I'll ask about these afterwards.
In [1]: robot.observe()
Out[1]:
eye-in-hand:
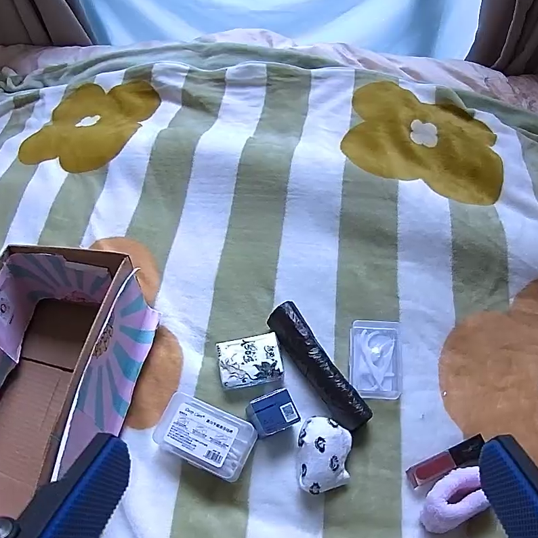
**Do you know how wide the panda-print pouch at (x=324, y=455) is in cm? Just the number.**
4.7

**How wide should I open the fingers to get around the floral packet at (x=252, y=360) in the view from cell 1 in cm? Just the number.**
6.3

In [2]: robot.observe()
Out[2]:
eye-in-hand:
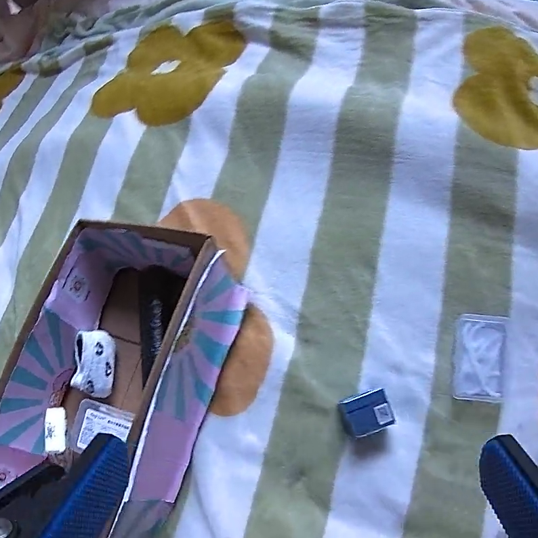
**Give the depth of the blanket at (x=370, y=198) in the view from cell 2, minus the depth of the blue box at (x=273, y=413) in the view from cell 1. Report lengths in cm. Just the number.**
6.6

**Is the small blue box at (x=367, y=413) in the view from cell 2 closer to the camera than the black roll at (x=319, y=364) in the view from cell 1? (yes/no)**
Yes

